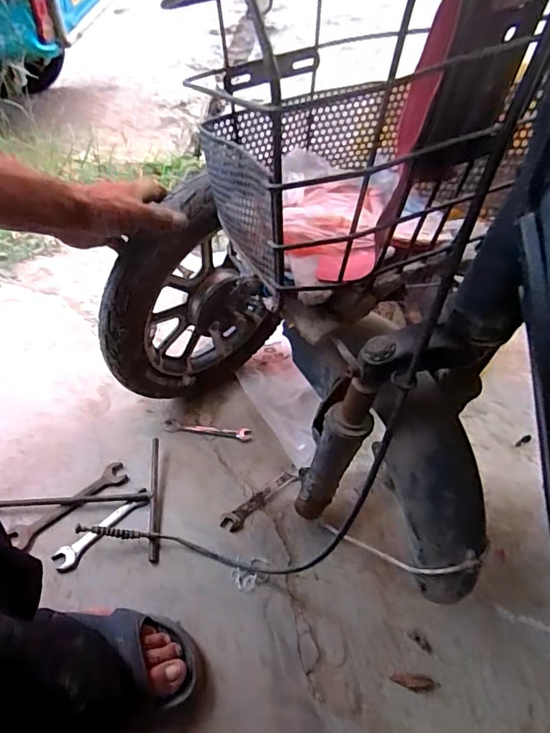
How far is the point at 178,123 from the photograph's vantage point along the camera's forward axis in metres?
2.278

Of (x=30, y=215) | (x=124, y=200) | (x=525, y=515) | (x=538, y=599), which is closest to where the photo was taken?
(x=30, y=215)

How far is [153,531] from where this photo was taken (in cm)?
59.8

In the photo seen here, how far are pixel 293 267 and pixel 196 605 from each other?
0.399 meters

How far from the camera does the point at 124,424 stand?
0.755 meters

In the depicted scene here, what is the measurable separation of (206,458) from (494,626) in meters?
0.413

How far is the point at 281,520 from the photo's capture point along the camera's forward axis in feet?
2.069

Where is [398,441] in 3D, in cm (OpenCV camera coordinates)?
(11.1, 8.4, 49.2)

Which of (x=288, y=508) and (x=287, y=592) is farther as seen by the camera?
(x=288, y=508)

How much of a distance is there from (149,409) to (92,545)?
0.267 metres

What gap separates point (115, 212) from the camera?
0.509 metres

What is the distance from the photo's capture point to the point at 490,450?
756 mm

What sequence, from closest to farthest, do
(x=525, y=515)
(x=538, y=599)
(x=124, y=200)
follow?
(x=124, y=200)
(x=538, y=599)
(x=525, y=515)

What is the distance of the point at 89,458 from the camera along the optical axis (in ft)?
2.251

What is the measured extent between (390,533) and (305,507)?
0.115 meters

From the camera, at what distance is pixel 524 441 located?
0.770 meters

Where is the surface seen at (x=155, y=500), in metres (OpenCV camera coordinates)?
(-0.174, 0.199, 0.638)

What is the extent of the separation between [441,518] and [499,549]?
0.208m

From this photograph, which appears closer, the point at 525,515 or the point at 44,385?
the point at 525,515

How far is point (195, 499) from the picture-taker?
2.138ft

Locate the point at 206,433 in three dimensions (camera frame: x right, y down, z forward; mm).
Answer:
(-119, 121, 753)

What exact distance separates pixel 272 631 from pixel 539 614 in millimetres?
298
